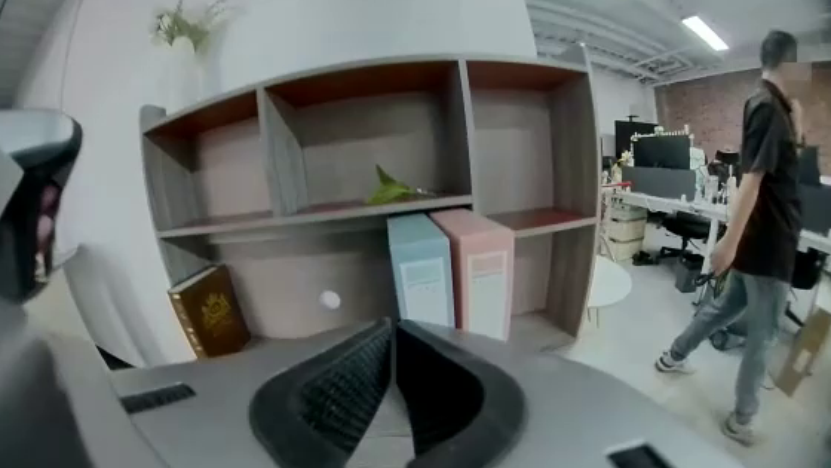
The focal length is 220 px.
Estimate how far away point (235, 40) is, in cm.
37.3
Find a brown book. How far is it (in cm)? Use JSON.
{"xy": [212, 311], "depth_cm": 38.6}
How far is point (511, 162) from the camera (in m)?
0.44
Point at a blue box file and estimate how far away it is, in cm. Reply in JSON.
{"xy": [422, 271], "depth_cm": 20.2}
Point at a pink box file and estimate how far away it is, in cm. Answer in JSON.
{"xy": [483, 271], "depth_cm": 21.3}
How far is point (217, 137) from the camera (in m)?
0.41
